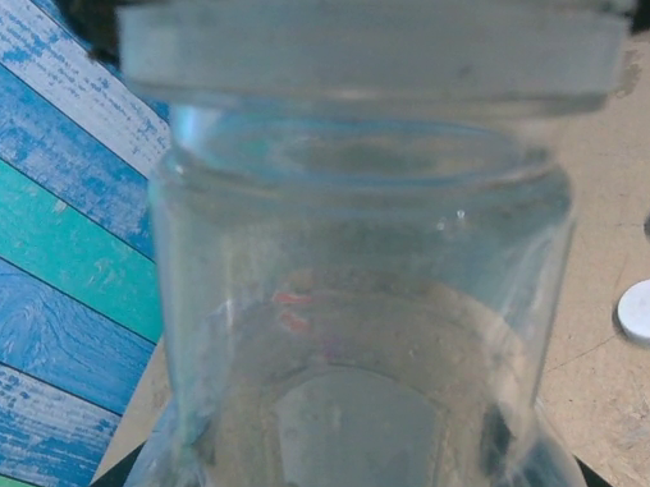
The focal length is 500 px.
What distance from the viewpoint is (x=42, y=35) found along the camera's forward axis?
0.626m

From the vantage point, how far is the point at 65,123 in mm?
626

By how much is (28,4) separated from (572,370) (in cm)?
70.4

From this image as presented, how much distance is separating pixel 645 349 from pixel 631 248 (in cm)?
7.2

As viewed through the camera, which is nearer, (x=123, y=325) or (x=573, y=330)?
(x=573, y=330)

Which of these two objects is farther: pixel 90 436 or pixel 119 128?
pixel 119 128

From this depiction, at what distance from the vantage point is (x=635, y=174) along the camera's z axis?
0.344 meters

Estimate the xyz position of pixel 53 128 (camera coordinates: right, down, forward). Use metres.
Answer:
(-0.326, -0.138, 0.613)

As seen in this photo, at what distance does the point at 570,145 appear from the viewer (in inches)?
15.69

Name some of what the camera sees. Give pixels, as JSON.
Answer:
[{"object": "clear bottle", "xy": [355, 338]}]

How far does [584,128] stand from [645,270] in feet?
0.494

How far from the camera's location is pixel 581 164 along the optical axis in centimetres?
37.9

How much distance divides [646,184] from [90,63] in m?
0.649

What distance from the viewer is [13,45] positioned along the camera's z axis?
1.961 feet

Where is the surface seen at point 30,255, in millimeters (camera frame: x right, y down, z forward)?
(-329, 13, 566)

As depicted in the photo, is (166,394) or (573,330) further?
(166,394)

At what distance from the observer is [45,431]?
21.28 inches

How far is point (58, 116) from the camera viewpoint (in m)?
0.621
